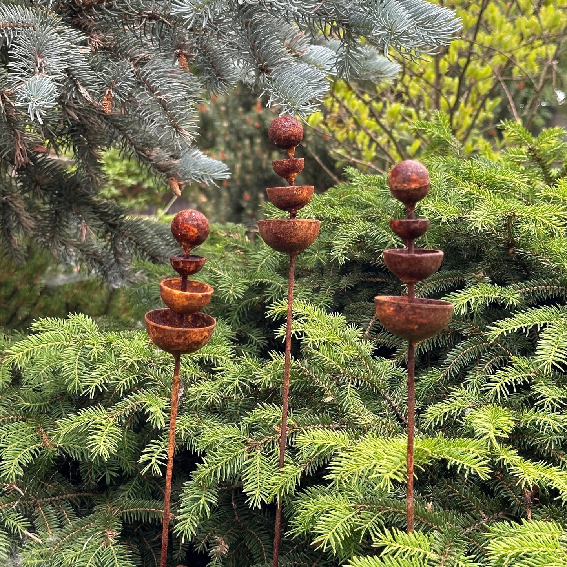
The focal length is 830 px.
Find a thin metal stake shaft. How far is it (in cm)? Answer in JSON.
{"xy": [410, 427], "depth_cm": 107.7}
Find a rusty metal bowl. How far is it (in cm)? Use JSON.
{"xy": [412, 316], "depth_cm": 106.6}
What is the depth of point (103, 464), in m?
1.437
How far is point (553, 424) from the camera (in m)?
1.212
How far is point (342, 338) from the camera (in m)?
1.403
